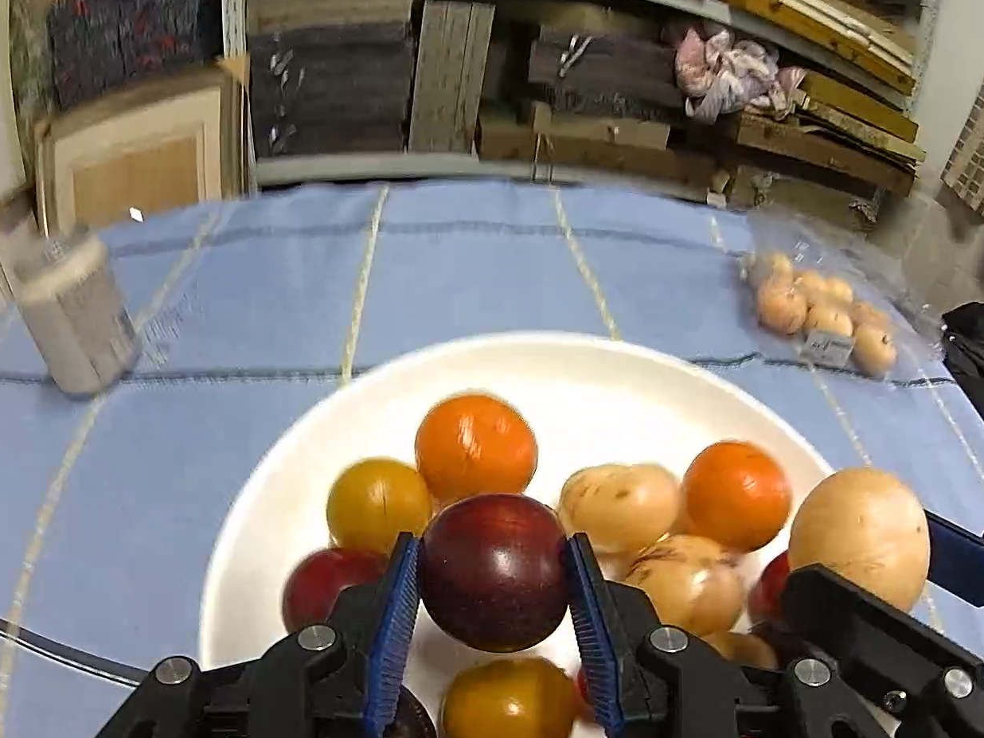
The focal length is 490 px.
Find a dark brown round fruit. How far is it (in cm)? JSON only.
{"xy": [490, 571], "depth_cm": 10.1}
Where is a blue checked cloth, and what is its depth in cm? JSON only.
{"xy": [246, 276], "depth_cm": 30.4}
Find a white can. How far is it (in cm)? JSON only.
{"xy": [87, 305], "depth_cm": 19.0}
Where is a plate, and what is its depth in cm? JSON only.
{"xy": [595, 399], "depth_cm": 23.0}
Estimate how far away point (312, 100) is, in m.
0.907
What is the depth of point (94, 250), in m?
0.188
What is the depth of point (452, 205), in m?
0.392
